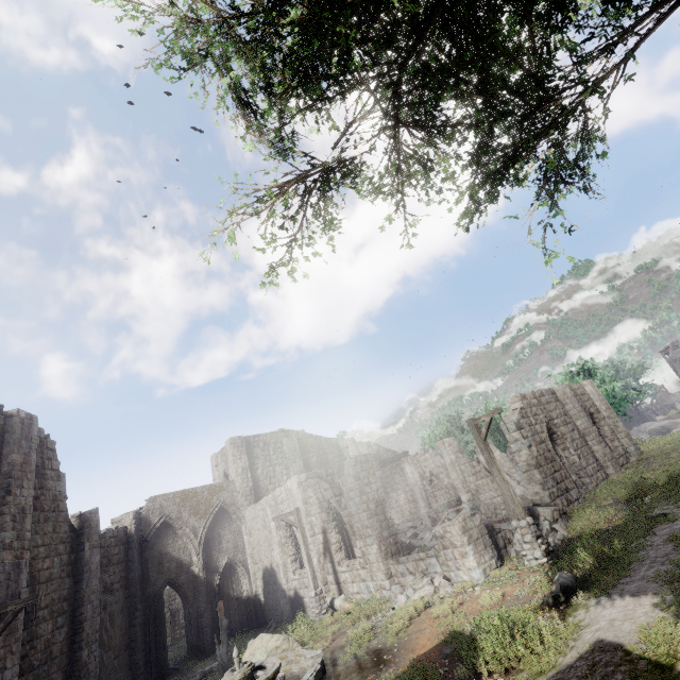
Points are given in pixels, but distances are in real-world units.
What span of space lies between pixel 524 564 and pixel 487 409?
1043 inches

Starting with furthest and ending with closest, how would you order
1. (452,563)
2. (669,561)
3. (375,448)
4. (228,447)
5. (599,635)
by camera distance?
1. (375,448)
2. (228,447)
3. (452,563)
4. (669,561)
5. (599,635)

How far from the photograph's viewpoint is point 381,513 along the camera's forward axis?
615 inches

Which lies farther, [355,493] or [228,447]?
[228,447]

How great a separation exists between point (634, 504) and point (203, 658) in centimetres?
2364

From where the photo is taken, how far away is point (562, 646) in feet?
19.8

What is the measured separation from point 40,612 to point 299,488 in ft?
38.7

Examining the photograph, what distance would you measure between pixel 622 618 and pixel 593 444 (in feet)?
57.7

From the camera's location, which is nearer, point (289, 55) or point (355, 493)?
point (289, 55)

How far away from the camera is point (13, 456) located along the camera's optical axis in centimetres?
1410

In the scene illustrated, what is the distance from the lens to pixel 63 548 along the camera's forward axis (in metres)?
16.1

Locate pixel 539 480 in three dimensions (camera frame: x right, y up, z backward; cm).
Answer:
(944, -667, -1611)

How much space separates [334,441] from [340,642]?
2410 cm

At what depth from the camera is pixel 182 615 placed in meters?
38.5

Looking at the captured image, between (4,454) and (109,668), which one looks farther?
(109,668)

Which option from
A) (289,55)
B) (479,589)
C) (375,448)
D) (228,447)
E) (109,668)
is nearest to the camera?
(289,55)

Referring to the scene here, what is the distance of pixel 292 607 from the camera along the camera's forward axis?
20422 millimetres

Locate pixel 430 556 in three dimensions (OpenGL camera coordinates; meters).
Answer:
(3.42, -8.13, -12.79)

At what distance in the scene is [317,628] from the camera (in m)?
14.2

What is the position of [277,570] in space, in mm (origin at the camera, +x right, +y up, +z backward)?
(-3959, -14652, -21656)

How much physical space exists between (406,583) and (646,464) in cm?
1677

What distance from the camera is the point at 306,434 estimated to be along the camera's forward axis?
111 feet

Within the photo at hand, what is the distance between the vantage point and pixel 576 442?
19.9 metres
